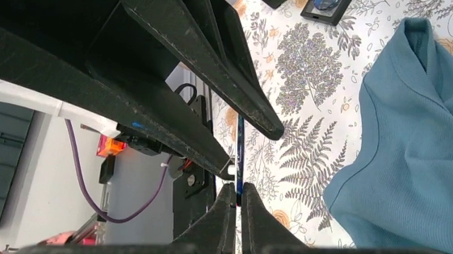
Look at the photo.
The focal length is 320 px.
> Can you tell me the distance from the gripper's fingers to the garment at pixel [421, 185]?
Estimated at 0.160 meters.
